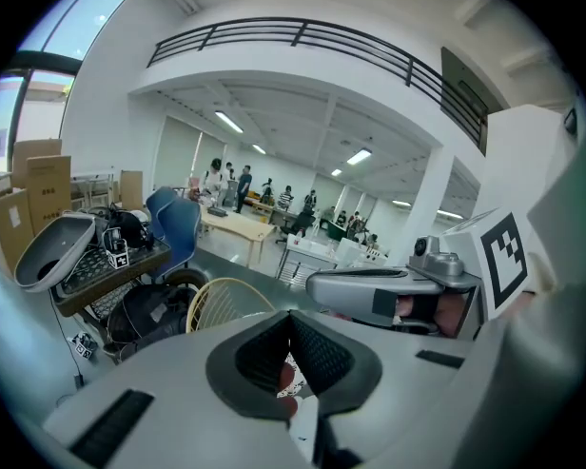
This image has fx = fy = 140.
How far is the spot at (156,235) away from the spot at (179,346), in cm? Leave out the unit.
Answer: 149.2
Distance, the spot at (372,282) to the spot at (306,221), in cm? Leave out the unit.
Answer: 381.0
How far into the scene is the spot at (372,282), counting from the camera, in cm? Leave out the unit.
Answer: 10.3
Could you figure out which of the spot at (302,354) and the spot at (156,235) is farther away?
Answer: spot at (156,235)
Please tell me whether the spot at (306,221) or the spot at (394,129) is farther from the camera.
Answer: spot at (306,221)
